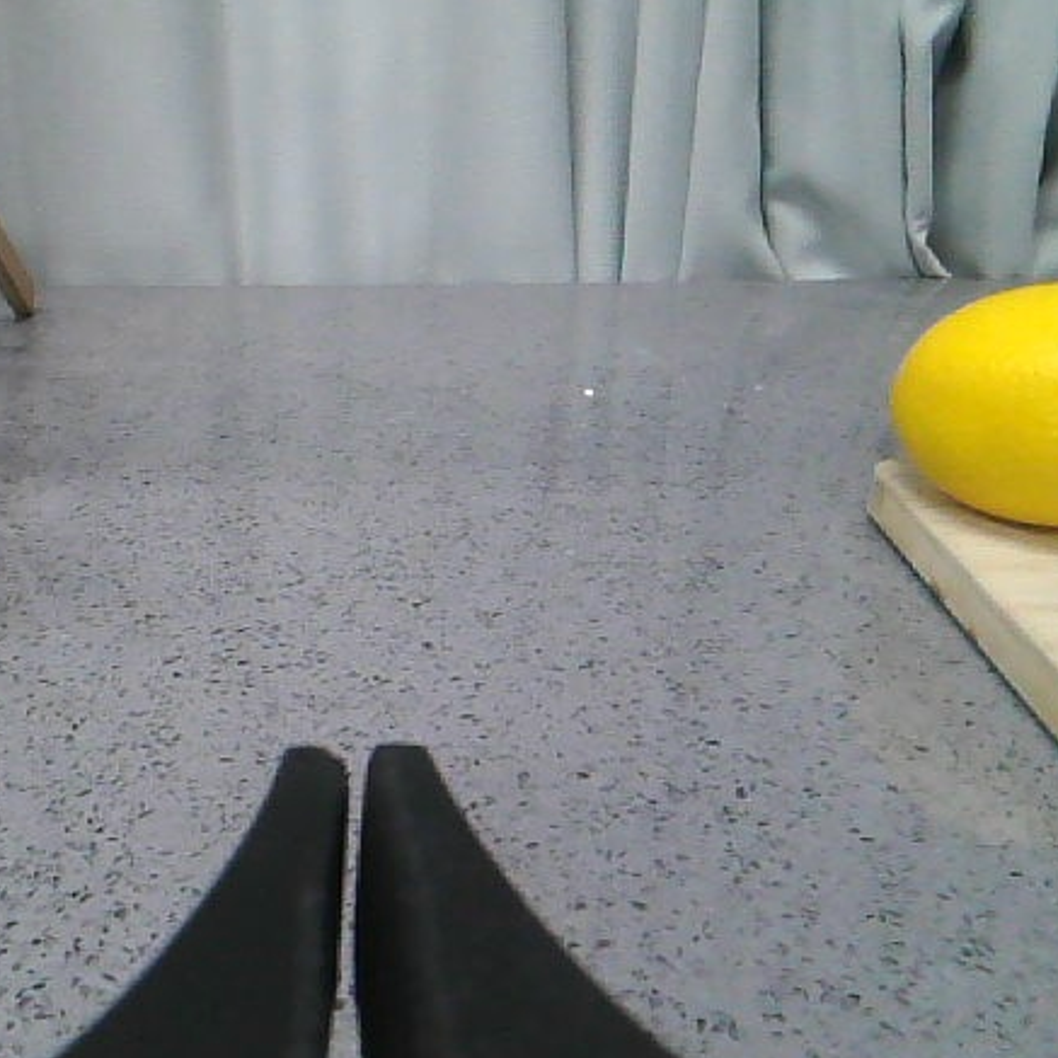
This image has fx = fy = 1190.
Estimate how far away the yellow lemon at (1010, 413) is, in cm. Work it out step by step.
Real size ~ 6.2 cm
Endpoints: (1010, 291), (1010, 519)
Apparent size = 519 - 291 = 228 px
Distance = focal length * real size / apparent size = 1190 * 6.2 / 228 = 32.4 cm
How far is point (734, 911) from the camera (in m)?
0.227
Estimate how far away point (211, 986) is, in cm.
7.4
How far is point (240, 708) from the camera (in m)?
0.292
